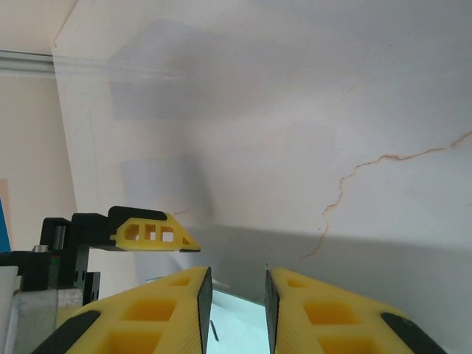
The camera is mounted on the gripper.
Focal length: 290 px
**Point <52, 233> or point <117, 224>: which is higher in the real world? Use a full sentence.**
Of point <52, 233> and point <117, 224>, point <52, 233> is higher.

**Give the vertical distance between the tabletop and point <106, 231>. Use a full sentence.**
Relative to the tabletop, the height of point <106, 231> is 8.3 cm.

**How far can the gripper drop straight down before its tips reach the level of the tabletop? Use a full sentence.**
The fingertips are 7.8 cm off the tabletop.

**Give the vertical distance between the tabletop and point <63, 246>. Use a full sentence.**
Measured up from the tabletop, point <63, 246> is at 10.6 cm.

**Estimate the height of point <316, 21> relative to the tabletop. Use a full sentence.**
Relative to the tabletop, the height of point <316, 21> is 0.0 cm.

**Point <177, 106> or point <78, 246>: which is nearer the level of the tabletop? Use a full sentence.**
Of point <177, 106> and point <78, 246>, point <177, 106> is lower.

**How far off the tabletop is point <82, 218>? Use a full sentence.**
Point <82, 218> is 9.5 cm above the tabletop.

